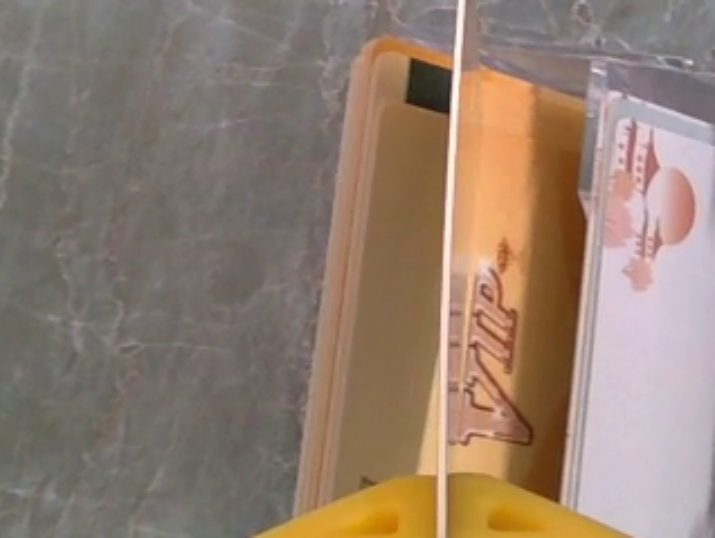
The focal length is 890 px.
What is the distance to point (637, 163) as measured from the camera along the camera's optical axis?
13.7cm

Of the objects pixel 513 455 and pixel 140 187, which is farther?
pixel 140 187

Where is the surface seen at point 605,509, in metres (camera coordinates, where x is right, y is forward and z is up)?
(0.038, 0.134, -0.036)

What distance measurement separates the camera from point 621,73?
0.448 feet

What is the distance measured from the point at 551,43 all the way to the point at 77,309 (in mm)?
128

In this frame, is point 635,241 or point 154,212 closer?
point 635,241

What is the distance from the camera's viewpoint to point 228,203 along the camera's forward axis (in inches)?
8.32

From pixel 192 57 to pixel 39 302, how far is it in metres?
0.070

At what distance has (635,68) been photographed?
0.138 meters

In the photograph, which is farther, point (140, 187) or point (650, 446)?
point (140, 187)

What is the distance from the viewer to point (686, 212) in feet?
0.463

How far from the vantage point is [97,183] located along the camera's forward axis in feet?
0.721

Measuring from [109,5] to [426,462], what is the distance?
0.149 metres

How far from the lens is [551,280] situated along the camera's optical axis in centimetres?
14.6

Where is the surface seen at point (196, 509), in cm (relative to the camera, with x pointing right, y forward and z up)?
(-3.6, 20.8, -5.4)

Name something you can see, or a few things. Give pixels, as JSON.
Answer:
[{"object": "tan credit card", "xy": [453, 217]}]

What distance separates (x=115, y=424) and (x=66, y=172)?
6.2cm

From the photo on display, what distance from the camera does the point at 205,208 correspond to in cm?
21.3
